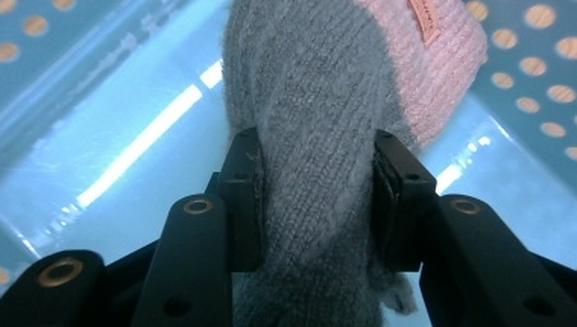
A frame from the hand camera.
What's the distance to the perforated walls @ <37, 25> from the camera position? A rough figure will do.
136 millimeters

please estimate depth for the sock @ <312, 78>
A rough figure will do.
83 millimeters

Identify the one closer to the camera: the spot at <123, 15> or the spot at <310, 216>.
the spot at <310, 216>

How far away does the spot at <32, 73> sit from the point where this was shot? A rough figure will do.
146 millimeters

